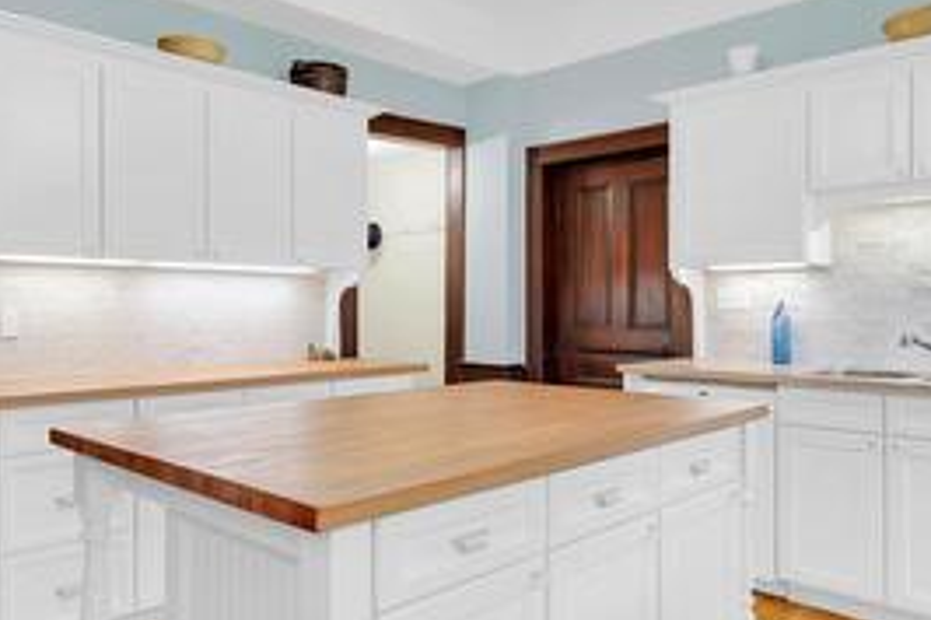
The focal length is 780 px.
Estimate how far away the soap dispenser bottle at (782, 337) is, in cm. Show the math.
Opposite edges: (782, 299), (782, 367)
Actual span: about 32.2 cm
Span in pixels = 367 - 299 = 68 px
Distance = focal length * actual span / span in pixels = 780 * 32.2 / 68 = 369.4 cm
